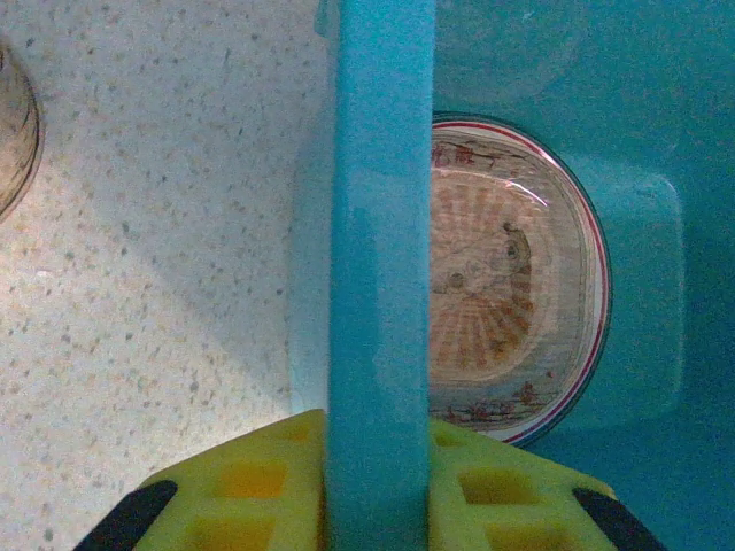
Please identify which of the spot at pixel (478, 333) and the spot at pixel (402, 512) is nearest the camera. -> spot at pixel (402, 512)
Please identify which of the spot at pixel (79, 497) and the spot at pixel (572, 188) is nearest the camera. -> spot at pixel (79, 497)
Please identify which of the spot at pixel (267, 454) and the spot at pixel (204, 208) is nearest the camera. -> spot at pixel (267, 454)
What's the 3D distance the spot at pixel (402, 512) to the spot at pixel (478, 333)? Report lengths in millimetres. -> 192
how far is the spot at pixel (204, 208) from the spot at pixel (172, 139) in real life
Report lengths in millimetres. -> 37
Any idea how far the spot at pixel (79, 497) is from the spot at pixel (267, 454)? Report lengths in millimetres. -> 187
